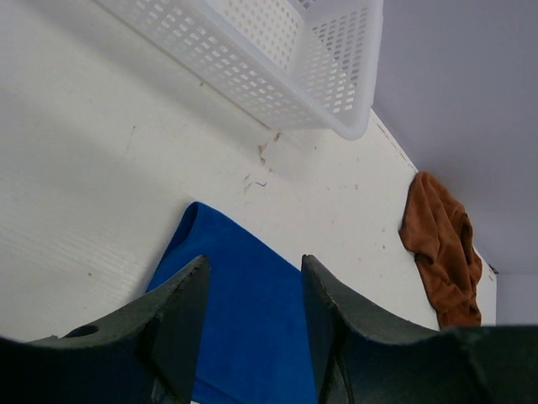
Operator: How far is the blue cloth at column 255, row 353 from my fingertips?
(a) 8.2 inches
(b) 4.3 inches
Robot: (a) 8.2 inches
Operator: Report fingertip-to-white basket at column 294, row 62 range.
(a) 13.7 inches
(b) 7.7 inches
Robot: (a) 13.7 inches
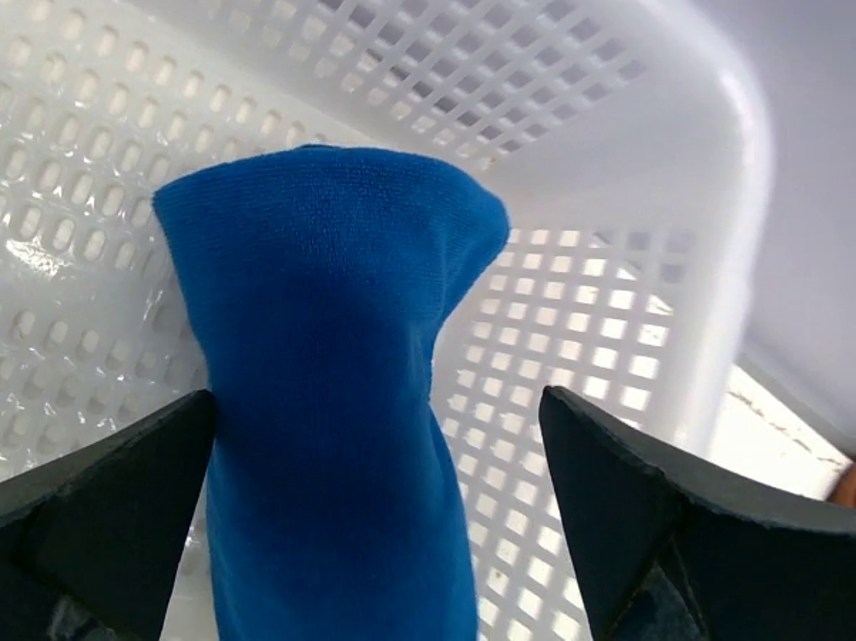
Operator: How far is the white basket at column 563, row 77 from my fingertips?
(a) 8.4 inches
(b) 4.4 inches
Robot: (b) 4.4 inches
Operator: Report fingertip-to-blue towel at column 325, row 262 range.
(a) 7.7 inches
(b) 3.5 inches
(c) 1.6 inches
Robot: (c) 1.6 inches
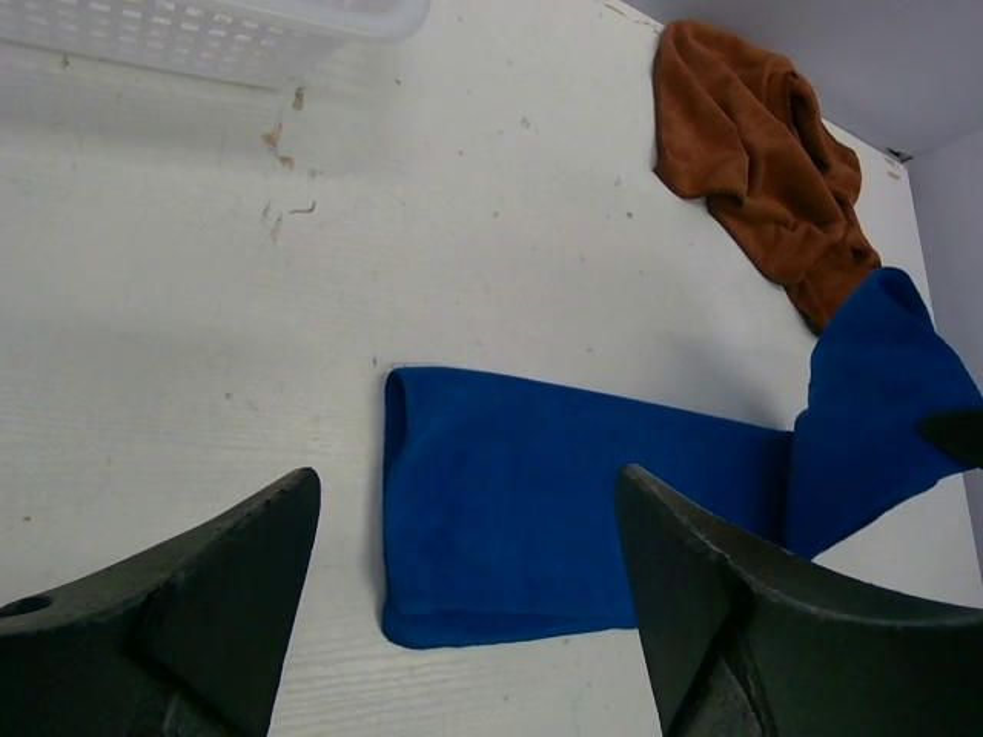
Operator: How far is the blue cloth at column 503, row 551 from my fingertips?
(a) 78.1 inches
(b) 17.5 inches
(c) 8.3 inches
(d) 36.9 inches
Robot: (c) 8.3 inches
Operator: Report fingertip-to-white basket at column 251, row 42 range.
(a) 14.6 inches
(b) 9.0 inches
Robot: (b) 9.0 inches
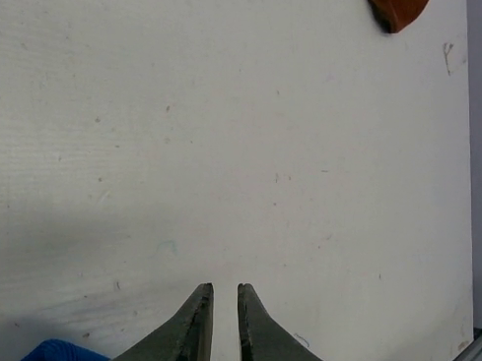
Operator: How far is the brown towel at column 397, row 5 from my fingertips?
(a) 15.7 inches
(b) 8.9 inches
(c) 27.7 inches
(d) 48.8 inches
Robot: (a) 15.7 inches
